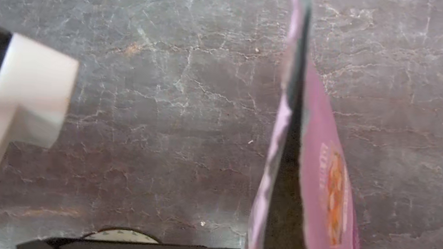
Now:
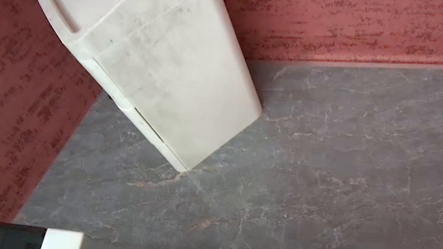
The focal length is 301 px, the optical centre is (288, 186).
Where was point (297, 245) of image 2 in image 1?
[271, 91]
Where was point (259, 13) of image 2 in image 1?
out of view
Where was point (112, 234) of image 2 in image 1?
out of view
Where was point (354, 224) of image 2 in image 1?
[350, 71]
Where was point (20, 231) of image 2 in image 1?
moved
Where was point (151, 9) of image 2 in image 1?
out of view
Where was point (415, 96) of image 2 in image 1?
out of view
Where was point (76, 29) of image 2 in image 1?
out of view
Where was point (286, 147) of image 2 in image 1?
out of view
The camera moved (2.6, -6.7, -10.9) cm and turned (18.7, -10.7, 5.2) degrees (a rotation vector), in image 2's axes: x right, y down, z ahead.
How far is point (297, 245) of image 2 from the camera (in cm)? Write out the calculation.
Match in image 1: (271, 91)
Lens distortion: small, but non-square pixels can throw off triangulation
Estimated depth ~ 43.3 cm
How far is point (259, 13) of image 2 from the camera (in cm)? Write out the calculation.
Match in image 1: out of view, so can't triangulate
Estimated depth ~ 57.9 cm
